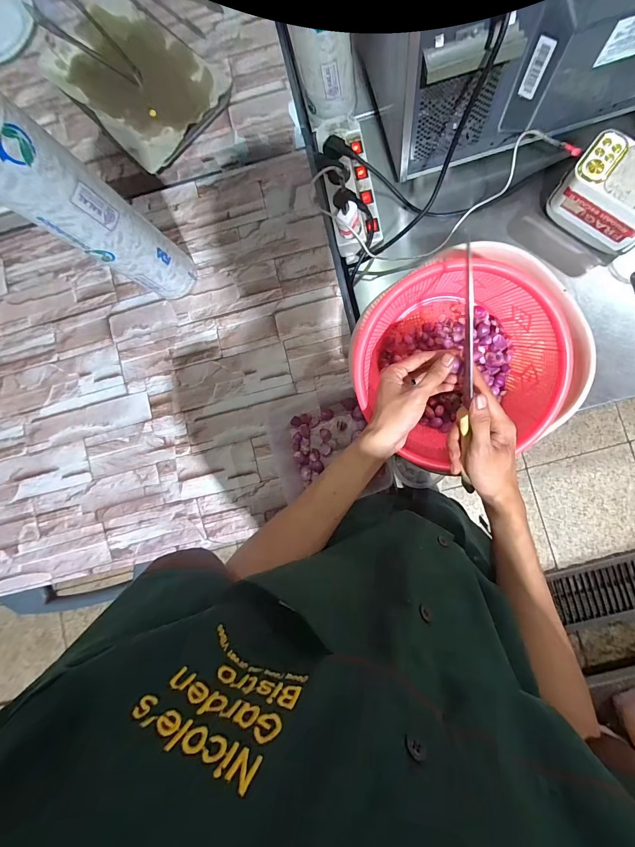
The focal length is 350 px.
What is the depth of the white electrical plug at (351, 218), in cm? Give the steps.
Edges: (351, 200), (360, 240)
Real size: about 6.4 cm
Size in pixels = sqrt((360 - 351)^2 + (240 - 200)^2) = 41 px
Depth = focal length * real size / size in pixels = 350 * 6.4 / 41 = 54.6 cm
